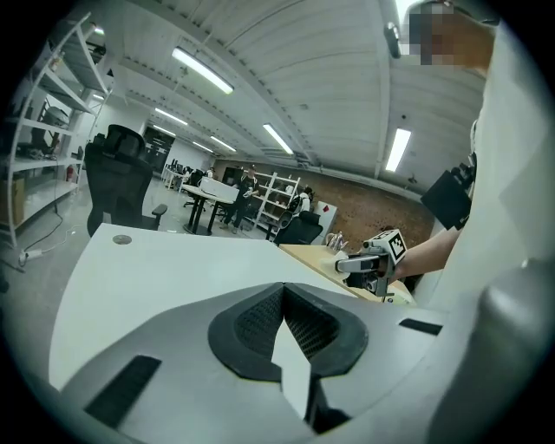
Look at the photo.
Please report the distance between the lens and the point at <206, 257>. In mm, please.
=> 383 mm.
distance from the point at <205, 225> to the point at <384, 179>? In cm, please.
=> 478.4 cm.
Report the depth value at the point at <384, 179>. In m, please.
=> 3.071 m.
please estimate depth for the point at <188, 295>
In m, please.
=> 0.217 m.
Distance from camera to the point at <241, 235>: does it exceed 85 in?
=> Yes.
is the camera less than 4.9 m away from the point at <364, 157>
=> Yes.
